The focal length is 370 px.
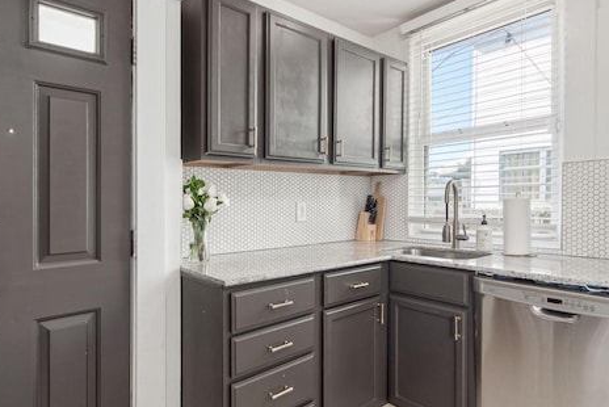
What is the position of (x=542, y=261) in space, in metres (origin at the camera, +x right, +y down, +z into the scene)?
(1.24, 0.30, 2.00)

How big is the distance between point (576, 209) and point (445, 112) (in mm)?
1054

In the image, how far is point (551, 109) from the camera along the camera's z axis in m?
2.23

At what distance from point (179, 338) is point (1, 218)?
0.92 meters

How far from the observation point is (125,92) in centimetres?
164

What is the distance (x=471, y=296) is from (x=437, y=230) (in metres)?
0.92

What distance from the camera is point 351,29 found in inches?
119

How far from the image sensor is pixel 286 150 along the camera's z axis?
2.10 m

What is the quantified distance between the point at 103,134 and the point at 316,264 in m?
1.16

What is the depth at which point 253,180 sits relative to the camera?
7.83 ft

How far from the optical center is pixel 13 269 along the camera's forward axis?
1394mm

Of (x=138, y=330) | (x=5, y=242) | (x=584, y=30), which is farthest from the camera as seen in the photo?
(x=584, y=30)

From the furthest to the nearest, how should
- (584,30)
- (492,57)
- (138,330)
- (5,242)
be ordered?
(492,57) → (584,30) → (138,330) → (5,242)

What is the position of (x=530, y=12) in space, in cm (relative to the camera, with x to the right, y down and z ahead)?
(140, -119, 228)

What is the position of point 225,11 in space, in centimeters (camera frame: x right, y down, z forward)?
(-40, -96, 180)

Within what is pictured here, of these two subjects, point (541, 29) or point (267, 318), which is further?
point (541, 29)

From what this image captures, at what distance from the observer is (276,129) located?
2045mm

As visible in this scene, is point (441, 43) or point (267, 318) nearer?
point (267, 318)

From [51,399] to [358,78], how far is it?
7.66ft

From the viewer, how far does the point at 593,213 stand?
6.79 feet

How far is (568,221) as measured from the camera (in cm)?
216

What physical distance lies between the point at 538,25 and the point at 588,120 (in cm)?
67
